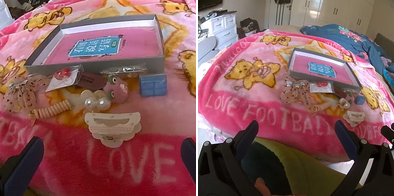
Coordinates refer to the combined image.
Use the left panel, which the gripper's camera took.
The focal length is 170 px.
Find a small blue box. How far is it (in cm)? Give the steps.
Location: (154, 85)
Opposite edges: (139, 86), (167, 84)
Size in the image = √((167 − 139)² + (86 − 84)²) = 28 px
True size ≈ 4.4 cm
Distance from the camera = focal length × true size ÷ size in the image = 170 × 4.4 ÷ 28 = 26.7 cm
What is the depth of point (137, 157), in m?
0.202
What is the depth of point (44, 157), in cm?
21.9
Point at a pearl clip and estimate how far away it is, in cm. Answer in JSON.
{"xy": [96, 103], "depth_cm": 25.3}
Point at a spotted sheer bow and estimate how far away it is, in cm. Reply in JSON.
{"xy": [20, 94], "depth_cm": 27.6}
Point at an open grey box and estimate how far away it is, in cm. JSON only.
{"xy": [158, 29], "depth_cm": 38.9}
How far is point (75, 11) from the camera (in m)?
0.680
